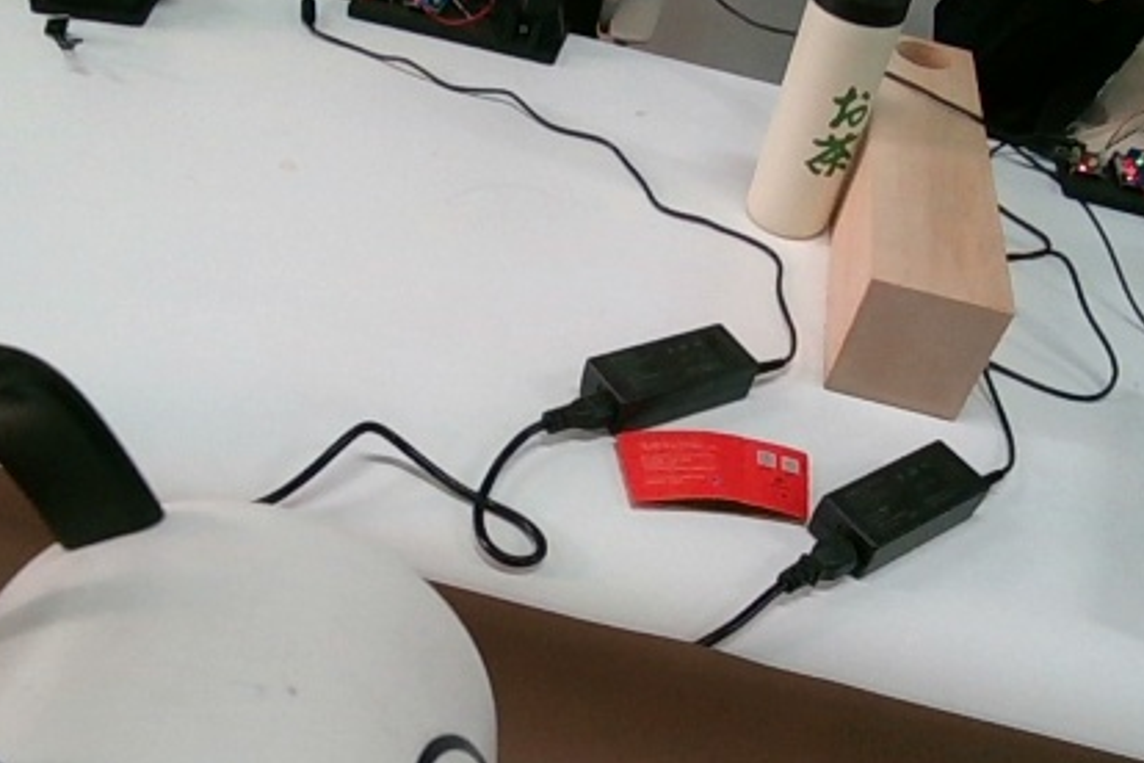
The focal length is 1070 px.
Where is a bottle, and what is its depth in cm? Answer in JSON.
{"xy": [858, 9], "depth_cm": 73.0}
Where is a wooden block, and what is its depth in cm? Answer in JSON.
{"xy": [918, 252], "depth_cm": 69.8}
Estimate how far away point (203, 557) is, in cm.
14.8
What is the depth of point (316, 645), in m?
0.139
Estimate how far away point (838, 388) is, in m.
0.730
